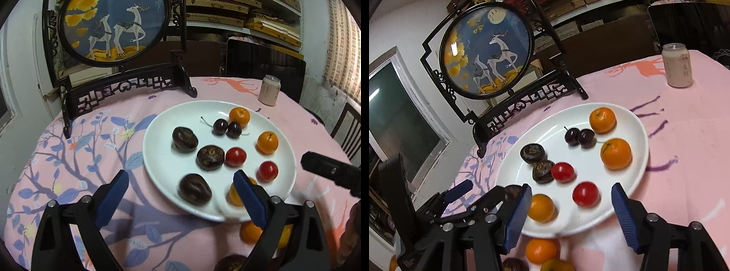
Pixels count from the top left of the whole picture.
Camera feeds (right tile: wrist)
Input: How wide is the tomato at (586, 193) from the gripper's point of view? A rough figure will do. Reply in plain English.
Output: Edge to edge, the tomato at (586, 193) spans 3 cm.
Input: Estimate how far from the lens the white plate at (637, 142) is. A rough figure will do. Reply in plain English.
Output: The depth of the white plate at (637, 142) is 21 cm.
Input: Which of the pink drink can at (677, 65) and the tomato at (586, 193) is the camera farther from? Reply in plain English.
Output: Looking at the pink drink can at (677, 65) and the tomato at (586, 193), the one further back is the pink drink can.
